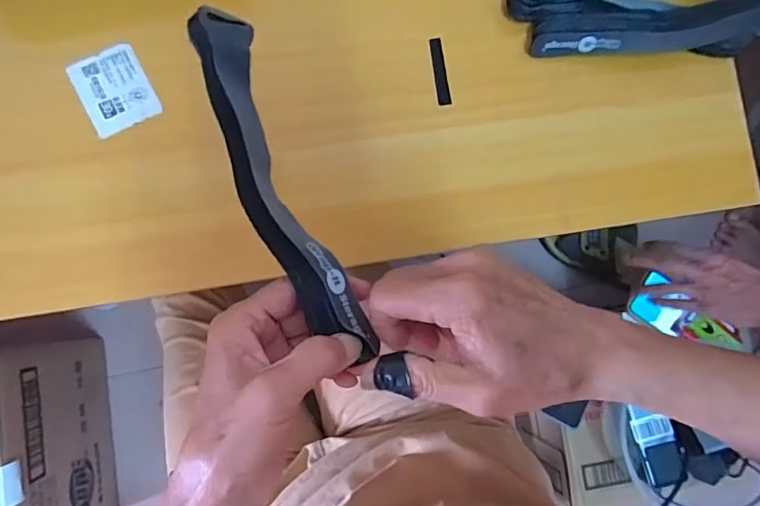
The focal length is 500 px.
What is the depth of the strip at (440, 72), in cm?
39.2
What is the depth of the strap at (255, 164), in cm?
25.4
